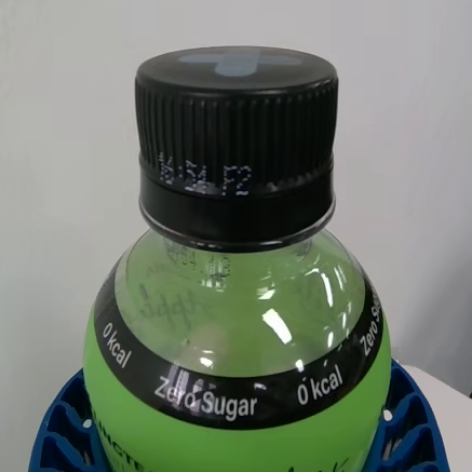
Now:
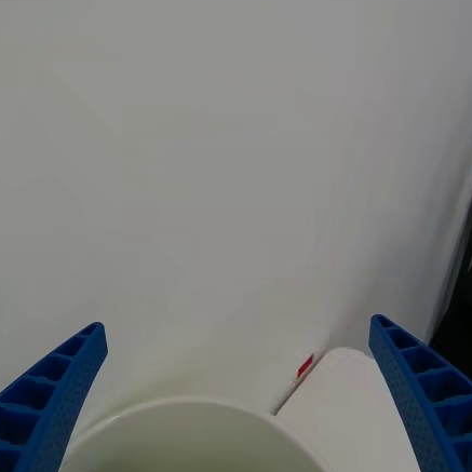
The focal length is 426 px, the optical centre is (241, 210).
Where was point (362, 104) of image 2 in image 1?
[450, 127]
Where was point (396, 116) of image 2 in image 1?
out of view
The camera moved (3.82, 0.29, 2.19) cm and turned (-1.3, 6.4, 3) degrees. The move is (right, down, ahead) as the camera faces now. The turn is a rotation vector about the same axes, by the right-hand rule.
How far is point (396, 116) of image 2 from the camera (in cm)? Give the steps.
Same point in image 1: out of view, so can't triangulate
Depth by eye ~ 52.6 cm
